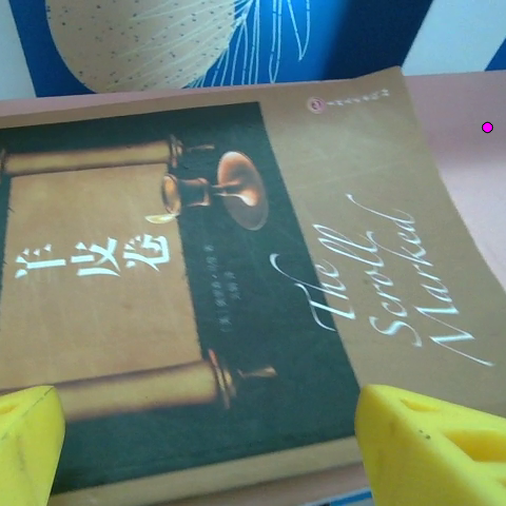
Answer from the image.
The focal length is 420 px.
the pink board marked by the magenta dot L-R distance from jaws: right by 150mm
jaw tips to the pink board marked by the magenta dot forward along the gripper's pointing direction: 160mm
